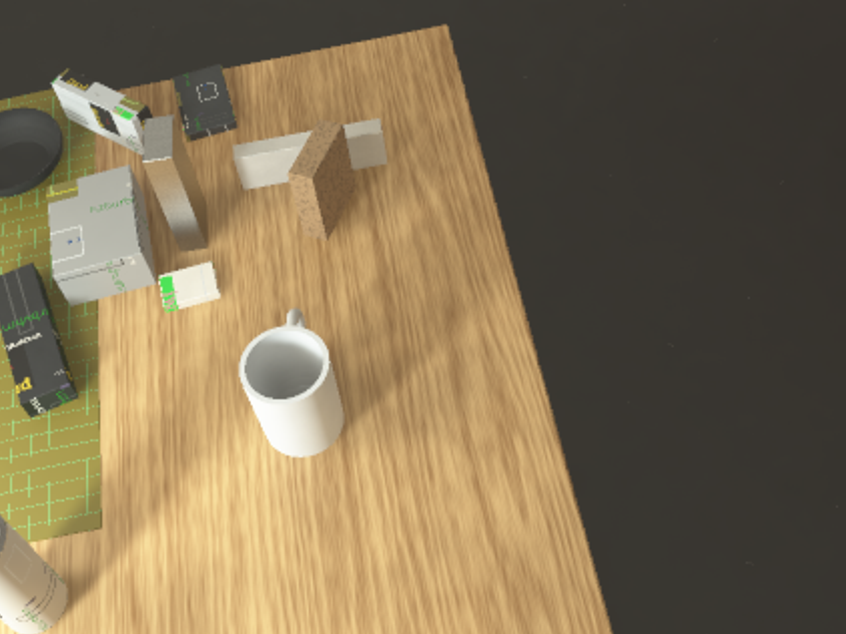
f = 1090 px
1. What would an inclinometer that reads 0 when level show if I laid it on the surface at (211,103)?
~0°
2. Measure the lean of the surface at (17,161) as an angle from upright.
~90°
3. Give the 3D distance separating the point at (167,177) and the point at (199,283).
~4.3 inches
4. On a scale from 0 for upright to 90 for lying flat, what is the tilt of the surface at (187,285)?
~90°
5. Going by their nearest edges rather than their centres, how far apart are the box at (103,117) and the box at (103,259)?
~2.1 inches
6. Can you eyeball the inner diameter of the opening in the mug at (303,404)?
~2.5 inches
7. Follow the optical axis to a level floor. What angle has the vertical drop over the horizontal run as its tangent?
~56°
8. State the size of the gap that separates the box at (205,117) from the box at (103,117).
~1.0 inches
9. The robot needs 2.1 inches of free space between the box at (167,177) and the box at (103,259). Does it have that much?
nope
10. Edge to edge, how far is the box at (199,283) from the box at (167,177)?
~1.0 inches
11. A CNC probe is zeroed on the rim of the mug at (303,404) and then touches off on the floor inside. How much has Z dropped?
~3.3 inches
